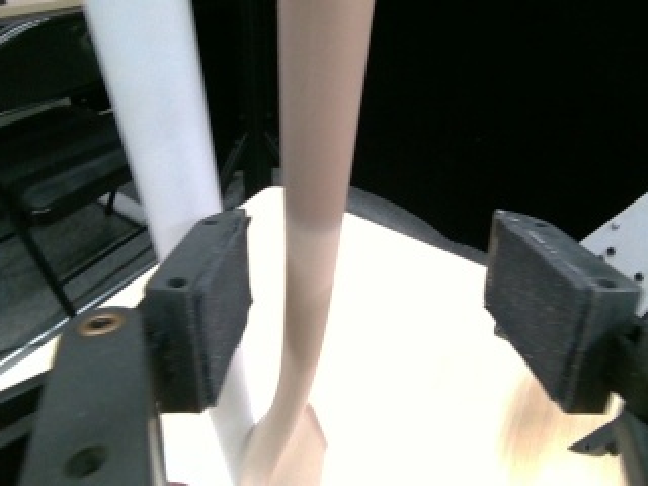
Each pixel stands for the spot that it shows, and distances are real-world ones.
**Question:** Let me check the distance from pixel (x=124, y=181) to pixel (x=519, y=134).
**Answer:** Approximately 1.029 m

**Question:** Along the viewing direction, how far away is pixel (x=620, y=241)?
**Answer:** Approximately 0.238 m

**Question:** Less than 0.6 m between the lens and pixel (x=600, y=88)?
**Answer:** No

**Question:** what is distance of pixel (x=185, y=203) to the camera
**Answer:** Approximately 0.110 m

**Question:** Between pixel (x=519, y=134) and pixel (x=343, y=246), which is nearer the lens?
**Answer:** Pixel (x=343, y=246)

